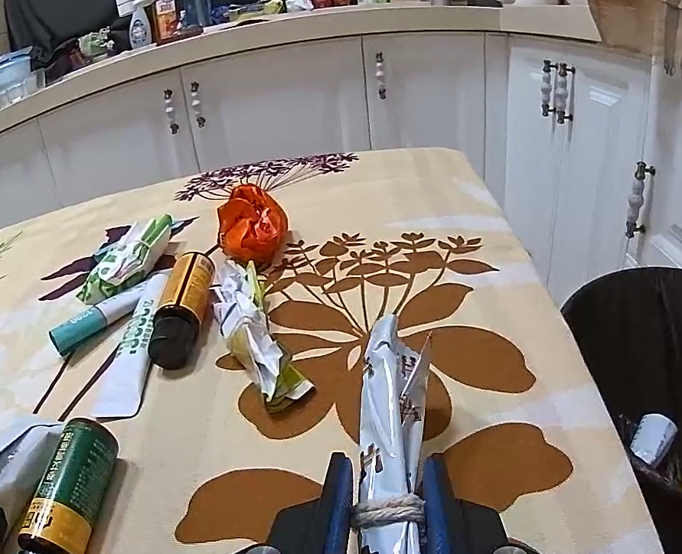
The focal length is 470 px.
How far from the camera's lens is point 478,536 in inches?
3.09

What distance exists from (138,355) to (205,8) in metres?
1.606

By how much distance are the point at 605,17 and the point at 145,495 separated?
0.649 meters

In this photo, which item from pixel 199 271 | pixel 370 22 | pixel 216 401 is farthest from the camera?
pixel 370 22

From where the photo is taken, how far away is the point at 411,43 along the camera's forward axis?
1.041m

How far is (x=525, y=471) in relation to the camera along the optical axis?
0.132 meters

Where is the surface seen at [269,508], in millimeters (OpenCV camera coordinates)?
(-24, 72, 136)

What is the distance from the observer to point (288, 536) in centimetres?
8.2

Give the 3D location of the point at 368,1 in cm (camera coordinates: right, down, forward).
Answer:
(7.1, -100.0, 148.9)

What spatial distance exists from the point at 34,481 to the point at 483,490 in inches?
6.18

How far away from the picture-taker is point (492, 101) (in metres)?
1.110

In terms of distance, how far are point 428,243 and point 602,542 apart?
191mm

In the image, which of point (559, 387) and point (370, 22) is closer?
point (559, 387)

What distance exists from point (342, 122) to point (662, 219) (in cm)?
79.5

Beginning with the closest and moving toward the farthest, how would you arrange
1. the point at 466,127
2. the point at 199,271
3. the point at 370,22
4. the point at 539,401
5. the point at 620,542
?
the point at 620,542 → the point at 539,401 → the point at 199,271 → the point at 370,22 → the point at 466,127

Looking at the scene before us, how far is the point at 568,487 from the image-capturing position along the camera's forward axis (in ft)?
0.404

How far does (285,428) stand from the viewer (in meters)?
0.165

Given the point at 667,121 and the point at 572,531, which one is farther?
the point at 667,121

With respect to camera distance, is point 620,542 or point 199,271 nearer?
point 620,542

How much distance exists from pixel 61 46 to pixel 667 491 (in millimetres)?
2060

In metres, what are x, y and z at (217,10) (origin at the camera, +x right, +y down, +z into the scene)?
(-0.458, -0.966, 1.458)

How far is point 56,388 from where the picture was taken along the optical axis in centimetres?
20.6

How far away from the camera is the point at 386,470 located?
0.108 meters
